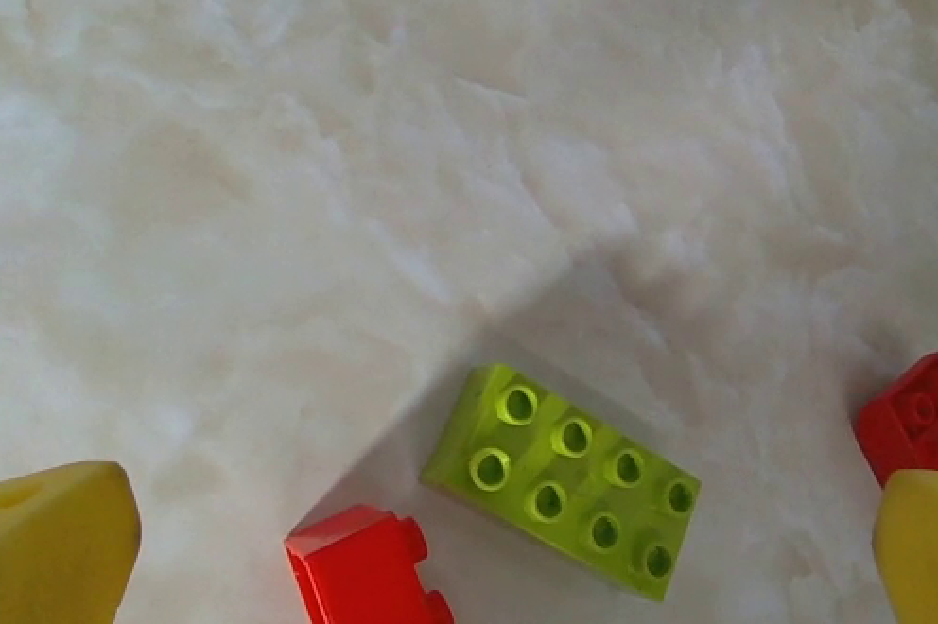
- Starting at the lime green brick seen at (522, 454) in the picture, which horizontal direction leads toward the red lego seen at (918, 426), left or right?
- Right.
- If the picture were rotated 90 degrees to the left, would the red lego seen at (918, 426) sit above or below the lime green brick seen at (522, 454)?
- Above.
